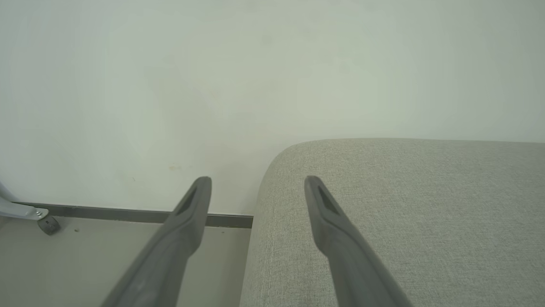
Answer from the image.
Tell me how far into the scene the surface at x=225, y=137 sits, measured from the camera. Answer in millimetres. 500 millimetres.
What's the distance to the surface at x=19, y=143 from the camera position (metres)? 0.568 metres.
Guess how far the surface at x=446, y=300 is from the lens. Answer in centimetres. 16.7 centimetres.
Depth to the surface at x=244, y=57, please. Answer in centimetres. 41.3 centimetres.
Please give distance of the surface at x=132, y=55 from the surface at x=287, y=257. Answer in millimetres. 437 millimetres.
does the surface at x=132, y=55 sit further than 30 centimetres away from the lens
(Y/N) Y.
